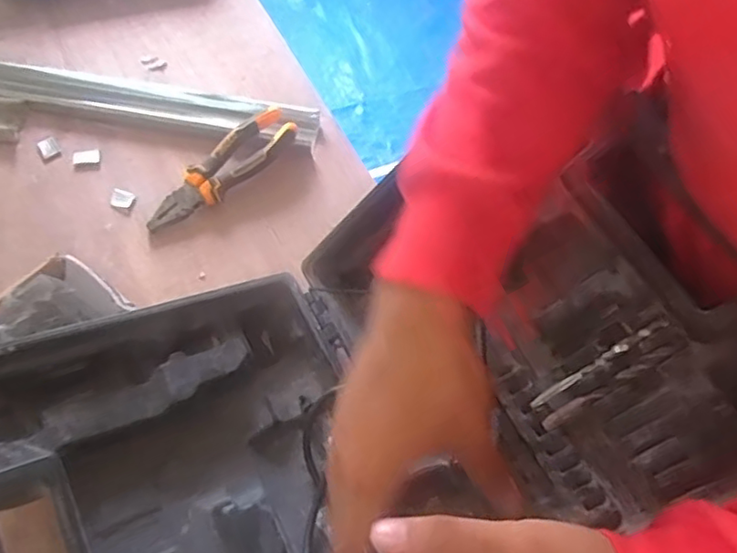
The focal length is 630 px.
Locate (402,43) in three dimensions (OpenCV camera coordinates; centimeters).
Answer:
(10.4, -71.8, 194.2)

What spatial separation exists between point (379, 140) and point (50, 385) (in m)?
1.385

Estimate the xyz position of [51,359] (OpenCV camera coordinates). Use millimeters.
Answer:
(-246, 65, 478)

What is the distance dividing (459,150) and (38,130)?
60.3cm

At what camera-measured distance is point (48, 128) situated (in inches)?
28.47

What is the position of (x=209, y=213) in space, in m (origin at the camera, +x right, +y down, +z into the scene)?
(-0.176, -0.070, 0.686)

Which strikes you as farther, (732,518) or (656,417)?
(656,417)

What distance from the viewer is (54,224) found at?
672 mm

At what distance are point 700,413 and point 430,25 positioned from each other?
5.836 ft

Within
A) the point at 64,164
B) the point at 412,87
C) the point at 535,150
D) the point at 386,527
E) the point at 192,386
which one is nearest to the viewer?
the point at 386,527

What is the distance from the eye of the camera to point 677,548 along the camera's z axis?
265 mm

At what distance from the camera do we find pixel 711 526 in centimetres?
27.6

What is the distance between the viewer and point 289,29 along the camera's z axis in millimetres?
1945

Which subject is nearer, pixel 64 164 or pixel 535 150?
pixel 535 150

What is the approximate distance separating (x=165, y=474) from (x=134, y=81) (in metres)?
0.498

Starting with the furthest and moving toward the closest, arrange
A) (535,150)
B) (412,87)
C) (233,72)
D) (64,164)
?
(412,87) → (233,72) → (64,164) → (535,150)

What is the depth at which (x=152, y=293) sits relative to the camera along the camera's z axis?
633 millimetres

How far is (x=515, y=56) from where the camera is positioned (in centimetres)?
31.3

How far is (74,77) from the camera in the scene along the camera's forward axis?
75.5 cm

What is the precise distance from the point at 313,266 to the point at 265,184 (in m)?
0.173

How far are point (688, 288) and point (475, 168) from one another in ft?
0.712

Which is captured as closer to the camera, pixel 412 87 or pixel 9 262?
pixel 9 262

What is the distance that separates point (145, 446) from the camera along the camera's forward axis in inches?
20.18
